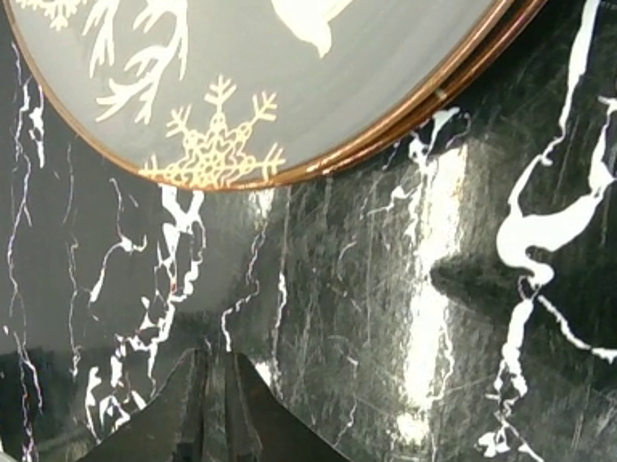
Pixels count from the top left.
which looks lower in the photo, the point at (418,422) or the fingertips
The point at (418,422).

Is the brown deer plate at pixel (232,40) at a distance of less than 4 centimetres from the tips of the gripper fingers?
No.

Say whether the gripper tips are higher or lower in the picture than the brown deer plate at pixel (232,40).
Lower.

